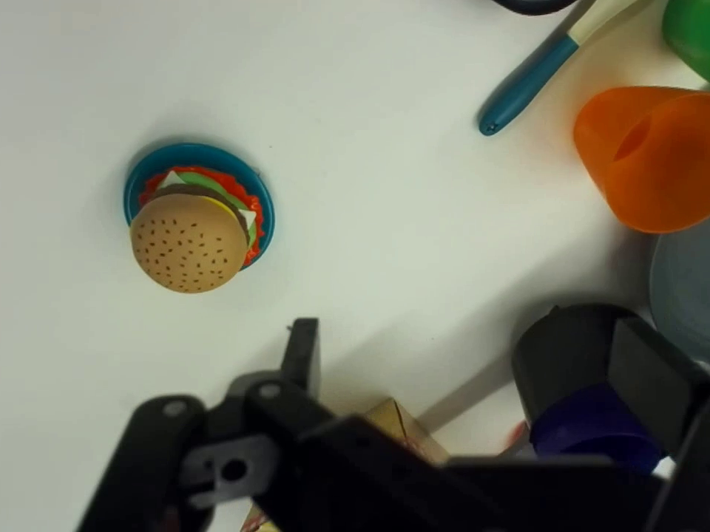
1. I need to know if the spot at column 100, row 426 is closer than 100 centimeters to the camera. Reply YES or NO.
YES
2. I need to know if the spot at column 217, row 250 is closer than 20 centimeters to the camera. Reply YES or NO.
NO
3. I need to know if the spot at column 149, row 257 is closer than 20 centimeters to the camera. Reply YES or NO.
NO
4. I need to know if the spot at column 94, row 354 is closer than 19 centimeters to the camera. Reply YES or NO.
NO
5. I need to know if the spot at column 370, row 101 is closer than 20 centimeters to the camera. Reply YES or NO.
NO
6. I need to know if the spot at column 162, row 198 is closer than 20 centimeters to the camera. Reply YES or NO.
NO
